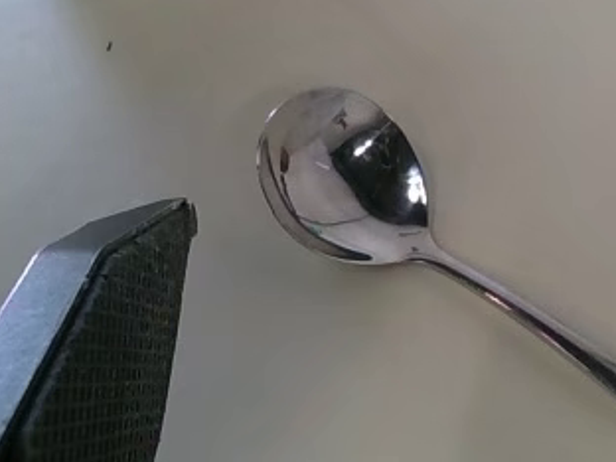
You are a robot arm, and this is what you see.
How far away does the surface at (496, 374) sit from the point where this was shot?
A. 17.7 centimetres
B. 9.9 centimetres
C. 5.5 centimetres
A.
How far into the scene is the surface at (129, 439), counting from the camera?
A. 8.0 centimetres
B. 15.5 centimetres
A.
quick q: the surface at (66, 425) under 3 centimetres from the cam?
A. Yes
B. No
B.
